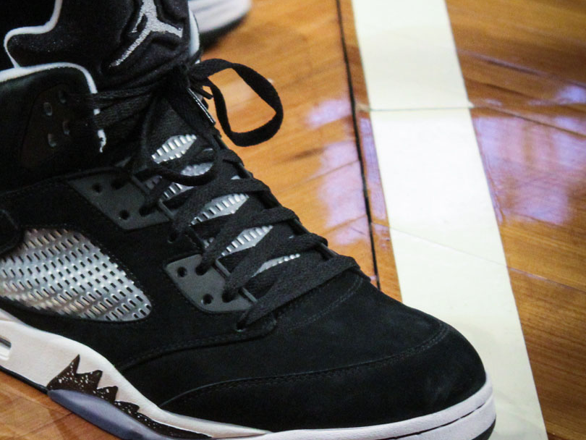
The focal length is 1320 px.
**Question:** Tell me the distance between the padded tongue seen at column 113, row 17 and the black shoelace seen at column 221, row 184. Tell me briefly.
**Answer:** That's roughly 10.2cm.

